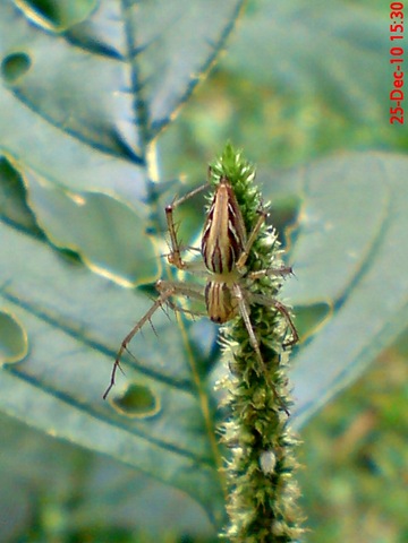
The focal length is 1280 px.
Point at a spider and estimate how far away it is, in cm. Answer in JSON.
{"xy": [219, 270], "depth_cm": 8.4}
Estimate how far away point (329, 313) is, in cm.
8.5
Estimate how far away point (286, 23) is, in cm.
10.8
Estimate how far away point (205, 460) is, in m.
0.079
